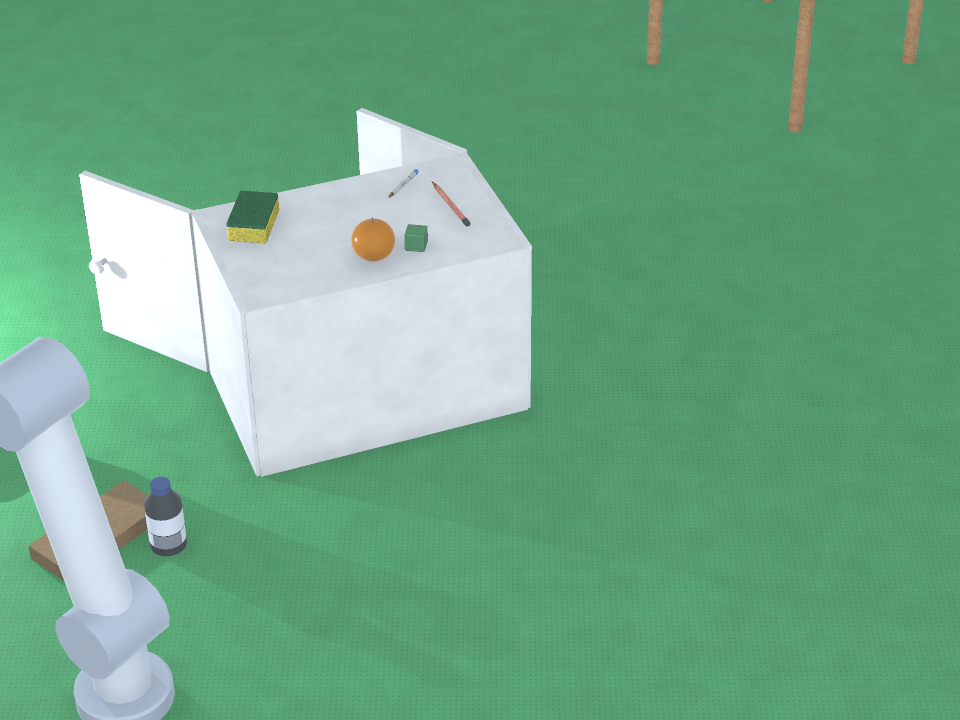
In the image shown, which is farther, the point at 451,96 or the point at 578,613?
the point at 451,96

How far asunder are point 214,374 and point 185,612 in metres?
0.541

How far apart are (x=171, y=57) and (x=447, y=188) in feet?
4.011

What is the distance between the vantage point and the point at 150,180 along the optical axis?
13.116ft

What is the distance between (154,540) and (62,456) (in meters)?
0.508

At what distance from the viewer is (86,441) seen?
3385 millimetres

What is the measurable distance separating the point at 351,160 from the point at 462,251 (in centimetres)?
87.7

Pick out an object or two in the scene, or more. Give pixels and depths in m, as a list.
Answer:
- bottle (165,519): 3.122 m
- pencil (451,205): 3.316 m

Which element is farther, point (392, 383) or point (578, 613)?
point (392, 383)

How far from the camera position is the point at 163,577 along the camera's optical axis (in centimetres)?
313.2

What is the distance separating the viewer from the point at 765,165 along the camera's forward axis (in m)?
4.019

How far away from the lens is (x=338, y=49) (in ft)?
14.407

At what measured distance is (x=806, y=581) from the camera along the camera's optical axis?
3113mm

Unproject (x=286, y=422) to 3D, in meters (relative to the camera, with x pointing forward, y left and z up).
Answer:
(3.264, 0.307, -0.099)

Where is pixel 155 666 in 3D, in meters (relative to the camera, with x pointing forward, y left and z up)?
(2.940, 0.464, -0.438)

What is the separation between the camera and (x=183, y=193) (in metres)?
3.961

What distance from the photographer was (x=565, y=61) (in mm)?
4343

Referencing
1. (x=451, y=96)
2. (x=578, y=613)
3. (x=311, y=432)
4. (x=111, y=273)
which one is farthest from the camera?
(x=451, y=96)
